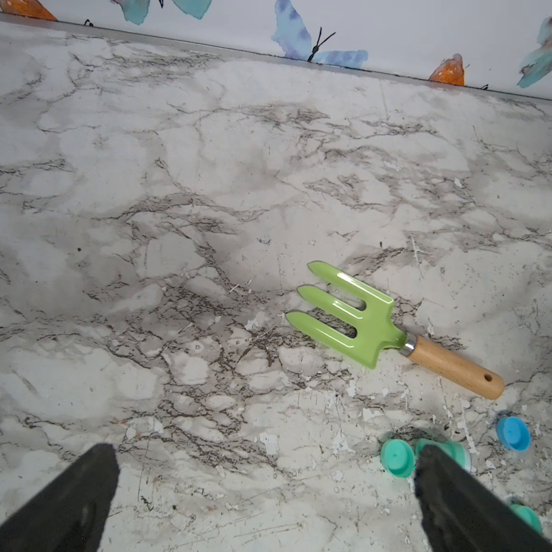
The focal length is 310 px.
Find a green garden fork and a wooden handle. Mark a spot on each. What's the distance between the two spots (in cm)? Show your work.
Green garden fork: pixel (378, 334), depth ≈ 28.2 cm
Wooden handle: pixel (430, 355), depth ≈ 26.7 cm
Gap across the image ≈ 4.1 cm
Depth gap = 28.2 - 26.7 = 1.5 cm
Distance = sqrt(gap across the image^2 + depth gap^2) = sqrt(4.1^2 + 1.5^2) = 4.4 cm
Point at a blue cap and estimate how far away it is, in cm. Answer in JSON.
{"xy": [513, 432], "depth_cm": 27.8}
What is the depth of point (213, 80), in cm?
35.4
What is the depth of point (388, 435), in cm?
26.2
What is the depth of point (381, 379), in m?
0.276
